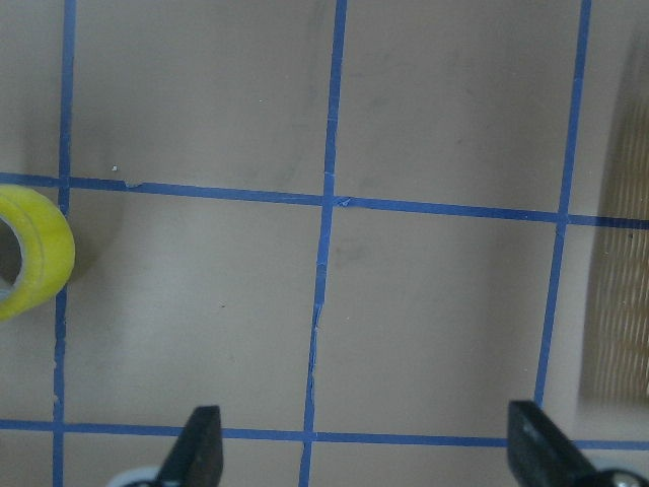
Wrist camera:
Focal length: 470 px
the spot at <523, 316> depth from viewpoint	48 cm
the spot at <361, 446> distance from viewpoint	48 cm
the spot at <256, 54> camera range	43 cm
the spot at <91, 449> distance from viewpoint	46 cm
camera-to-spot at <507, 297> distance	48 cm
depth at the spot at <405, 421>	48 cm
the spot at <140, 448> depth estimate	46 cm
